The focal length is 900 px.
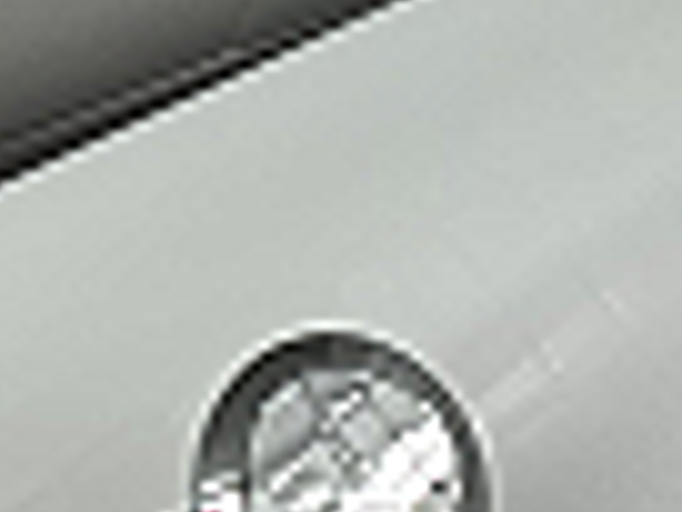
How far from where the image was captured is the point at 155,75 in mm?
237

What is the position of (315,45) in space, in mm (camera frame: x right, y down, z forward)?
(-6, -55, 229)

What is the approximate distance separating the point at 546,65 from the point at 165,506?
0.16m

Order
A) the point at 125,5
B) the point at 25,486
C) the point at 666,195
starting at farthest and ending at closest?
the point at 666,195
the point at 125,5
the point at 25,486

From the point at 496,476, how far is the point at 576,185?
0.272 ft

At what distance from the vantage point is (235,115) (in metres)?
0.21

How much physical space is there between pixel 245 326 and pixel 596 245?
0.311 feet

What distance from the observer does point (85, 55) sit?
206mm

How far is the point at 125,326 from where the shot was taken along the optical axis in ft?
0.59

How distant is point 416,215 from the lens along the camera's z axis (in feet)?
0.70

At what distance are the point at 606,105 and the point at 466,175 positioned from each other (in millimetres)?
57

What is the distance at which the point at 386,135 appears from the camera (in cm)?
22.1

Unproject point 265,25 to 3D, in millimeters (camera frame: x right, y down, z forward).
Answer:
(-21, -66, 253)

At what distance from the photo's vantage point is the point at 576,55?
25.8 cm

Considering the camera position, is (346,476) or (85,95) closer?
(346,476)

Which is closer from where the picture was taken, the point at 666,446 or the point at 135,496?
the point at 135,496

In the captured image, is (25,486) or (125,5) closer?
(25,486)

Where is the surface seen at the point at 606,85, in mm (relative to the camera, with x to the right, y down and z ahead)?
(77, -49, 256)

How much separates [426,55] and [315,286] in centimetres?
8.0

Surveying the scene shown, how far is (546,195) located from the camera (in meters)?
0.23

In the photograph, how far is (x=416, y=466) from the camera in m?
0.19

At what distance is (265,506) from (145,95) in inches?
4.77

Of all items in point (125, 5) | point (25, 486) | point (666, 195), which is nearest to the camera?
point (25, 486)
